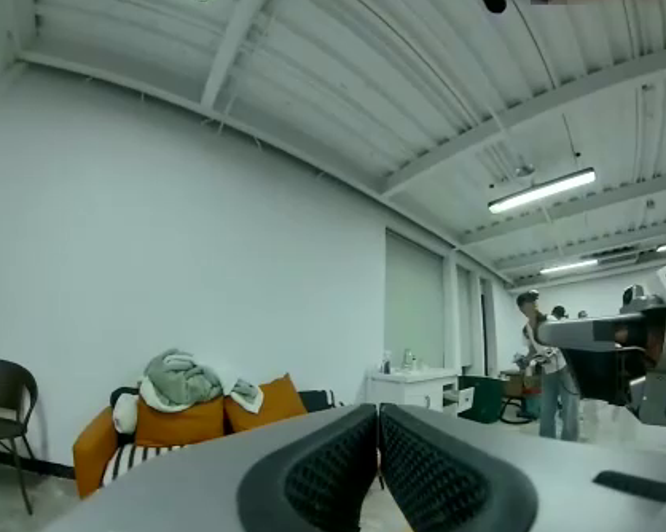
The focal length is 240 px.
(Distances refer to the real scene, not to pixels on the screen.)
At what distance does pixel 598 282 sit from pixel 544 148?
437.2 cm

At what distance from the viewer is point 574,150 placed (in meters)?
1.665

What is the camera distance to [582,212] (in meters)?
2.249

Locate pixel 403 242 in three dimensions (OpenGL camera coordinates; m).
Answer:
(1.014, 0.347, -3.396)

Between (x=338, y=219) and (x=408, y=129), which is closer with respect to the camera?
(x=408, y=129)

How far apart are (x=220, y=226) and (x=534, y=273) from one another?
6.114 m

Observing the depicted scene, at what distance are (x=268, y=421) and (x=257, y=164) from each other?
207.6 centimetres

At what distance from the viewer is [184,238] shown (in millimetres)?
1693

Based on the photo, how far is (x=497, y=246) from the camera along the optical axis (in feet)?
12.942

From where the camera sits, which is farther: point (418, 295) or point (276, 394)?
point (418, 295)

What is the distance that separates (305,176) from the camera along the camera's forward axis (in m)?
2.450

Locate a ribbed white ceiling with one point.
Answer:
(394, 45)

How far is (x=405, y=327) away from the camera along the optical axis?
9.825 feet

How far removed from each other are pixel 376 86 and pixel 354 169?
950 mm

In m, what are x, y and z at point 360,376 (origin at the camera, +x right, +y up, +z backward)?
(0.250, -1.088, -2.220)

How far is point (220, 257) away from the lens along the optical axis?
5.955 feet

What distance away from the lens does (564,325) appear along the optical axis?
16.5 centimetres

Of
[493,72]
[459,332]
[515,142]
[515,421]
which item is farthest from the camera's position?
[459,332]
